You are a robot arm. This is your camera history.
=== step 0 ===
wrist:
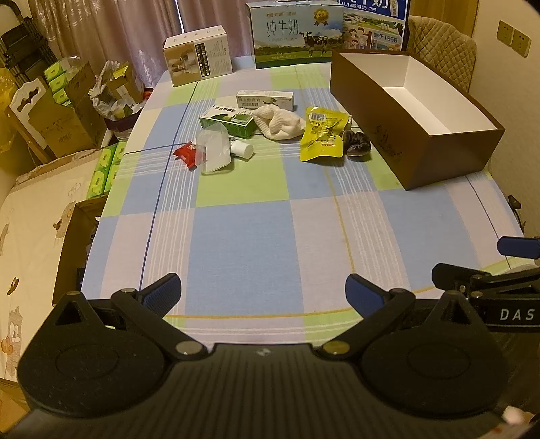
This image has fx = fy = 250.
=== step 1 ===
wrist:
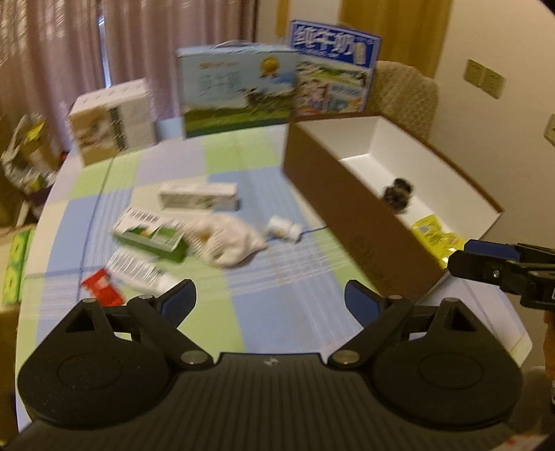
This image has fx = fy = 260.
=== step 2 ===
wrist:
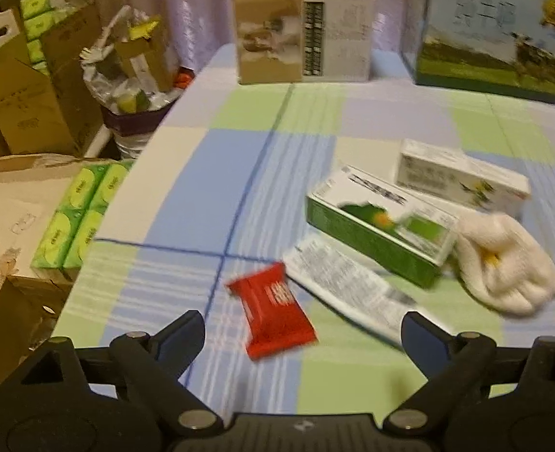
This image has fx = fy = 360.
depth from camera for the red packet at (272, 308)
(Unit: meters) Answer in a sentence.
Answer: Its depth is about 0.226 metres.
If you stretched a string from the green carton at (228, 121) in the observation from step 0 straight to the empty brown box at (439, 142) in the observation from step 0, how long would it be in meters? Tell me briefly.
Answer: Around 0.375 metres.
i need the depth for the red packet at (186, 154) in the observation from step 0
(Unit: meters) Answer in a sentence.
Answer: The camera is 0.439 metres from the red packet at (186, 154) in the observation from step 0.
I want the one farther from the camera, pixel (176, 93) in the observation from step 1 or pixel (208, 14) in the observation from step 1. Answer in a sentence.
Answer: Pixel (176, 93) in the observation from step 1 is more distant.
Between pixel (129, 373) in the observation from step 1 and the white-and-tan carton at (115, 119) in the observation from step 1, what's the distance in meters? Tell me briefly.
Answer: Roughly 0.540 metres.
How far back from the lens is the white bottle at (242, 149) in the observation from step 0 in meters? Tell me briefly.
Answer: 0.424 metres, roughly.
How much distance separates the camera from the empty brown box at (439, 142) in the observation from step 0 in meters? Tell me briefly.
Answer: Around 0.286 metres.
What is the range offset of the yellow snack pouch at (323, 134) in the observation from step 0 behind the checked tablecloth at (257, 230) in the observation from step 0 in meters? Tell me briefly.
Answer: Just about 0.055 metres.
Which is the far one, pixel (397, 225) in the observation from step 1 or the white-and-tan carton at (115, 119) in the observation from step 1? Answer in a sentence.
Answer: The white-and-tan carton at (115, 119) in the observation from step 1 is the more distant one.
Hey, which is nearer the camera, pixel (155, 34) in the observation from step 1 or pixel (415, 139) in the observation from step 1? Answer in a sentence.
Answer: It looks like pixel (415, 139) in the observation from step 1 is nearer.
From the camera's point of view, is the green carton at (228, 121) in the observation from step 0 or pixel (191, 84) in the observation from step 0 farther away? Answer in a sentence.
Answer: Pixel (191, 84) in the observation from step 0 is farther.
